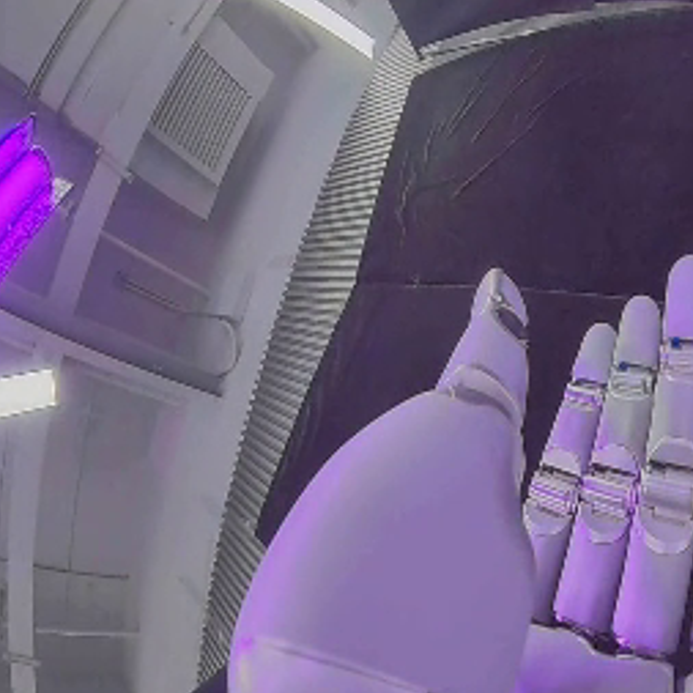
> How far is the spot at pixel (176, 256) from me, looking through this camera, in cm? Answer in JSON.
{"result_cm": 224}
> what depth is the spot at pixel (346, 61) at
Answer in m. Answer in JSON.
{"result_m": 1.96}
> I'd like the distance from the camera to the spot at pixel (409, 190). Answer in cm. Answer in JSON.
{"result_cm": 117}
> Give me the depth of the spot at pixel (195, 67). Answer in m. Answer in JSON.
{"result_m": 1.98}
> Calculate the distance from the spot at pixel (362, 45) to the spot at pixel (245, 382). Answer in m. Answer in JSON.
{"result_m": 1.46}
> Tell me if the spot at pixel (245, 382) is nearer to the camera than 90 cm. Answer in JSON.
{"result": false}
